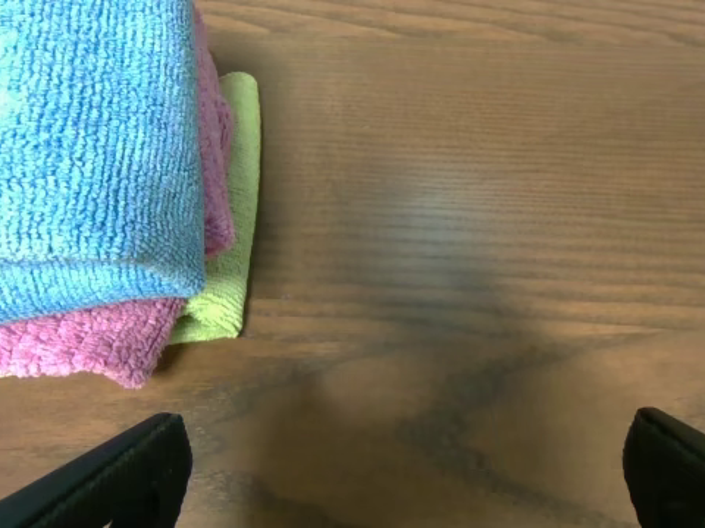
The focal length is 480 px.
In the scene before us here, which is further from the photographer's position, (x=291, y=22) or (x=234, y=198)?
(x=291, y=22)

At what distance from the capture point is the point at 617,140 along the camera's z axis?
0.234 meters

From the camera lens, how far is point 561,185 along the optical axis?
22.0 centimetres

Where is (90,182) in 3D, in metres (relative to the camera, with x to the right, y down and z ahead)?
(-0.059, -0.018, 0.114)

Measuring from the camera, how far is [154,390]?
7.03 inches

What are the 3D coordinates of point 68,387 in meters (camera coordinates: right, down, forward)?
(-0.101, 0.044, 0.180)

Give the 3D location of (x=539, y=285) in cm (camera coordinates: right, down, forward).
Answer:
(8.0, 0.9, 19.6)

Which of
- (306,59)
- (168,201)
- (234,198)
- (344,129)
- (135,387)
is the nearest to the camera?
(168,201)

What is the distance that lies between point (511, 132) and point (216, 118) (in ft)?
0.467

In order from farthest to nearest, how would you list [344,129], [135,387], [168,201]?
1. [344,129]
2. [135,387]
3. [168,201]

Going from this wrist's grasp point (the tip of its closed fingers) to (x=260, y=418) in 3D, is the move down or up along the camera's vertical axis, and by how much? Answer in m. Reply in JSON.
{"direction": "down", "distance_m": 0.021}

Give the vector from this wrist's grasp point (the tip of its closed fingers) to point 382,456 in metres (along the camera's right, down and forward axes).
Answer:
(0.002, 0.033, 0.071)

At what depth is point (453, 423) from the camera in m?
0.170

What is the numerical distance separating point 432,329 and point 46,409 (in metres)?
0.141

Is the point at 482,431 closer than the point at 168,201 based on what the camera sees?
No

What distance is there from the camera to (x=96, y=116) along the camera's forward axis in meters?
0.120

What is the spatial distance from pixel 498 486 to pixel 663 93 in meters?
0.231

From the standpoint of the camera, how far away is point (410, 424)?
0.560 ft

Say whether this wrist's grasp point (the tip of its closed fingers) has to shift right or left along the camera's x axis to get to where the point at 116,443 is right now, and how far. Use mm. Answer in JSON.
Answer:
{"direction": "left", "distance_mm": 47}

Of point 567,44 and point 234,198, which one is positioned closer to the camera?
point 234,198

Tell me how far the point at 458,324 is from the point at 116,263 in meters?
0.124

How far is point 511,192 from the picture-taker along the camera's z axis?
8.58 inches

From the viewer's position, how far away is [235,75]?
0.231 m

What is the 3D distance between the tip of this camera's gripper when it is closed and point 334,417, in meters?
0.082

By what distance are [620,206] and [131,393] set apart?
222 millimetres

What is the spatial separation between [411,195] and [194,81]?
0.353 ft

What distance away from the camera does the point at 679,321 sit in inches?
7.33
